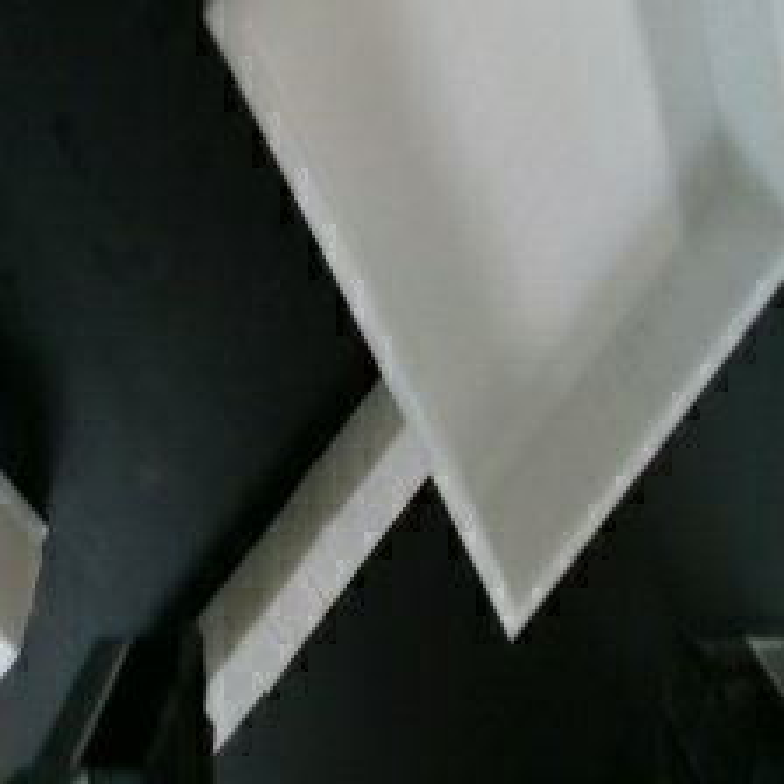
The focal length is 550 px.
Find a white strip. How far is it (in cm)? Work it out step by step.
Pixel: (316, 561)
Endpoints: (262, 538), (338, 594)
Apparent span = √((338 − 262)² + (594 − 538)²) = 94 px
Real span ≈ 4.0 cm
Depth = focal length × real span ÷ apparent span = 550 × 4.0 ÷ 94 = 23.4 cm
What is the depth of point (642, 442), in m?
0.149
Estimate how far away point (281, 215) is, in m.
0.224
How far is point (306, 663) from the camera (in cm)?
29.0
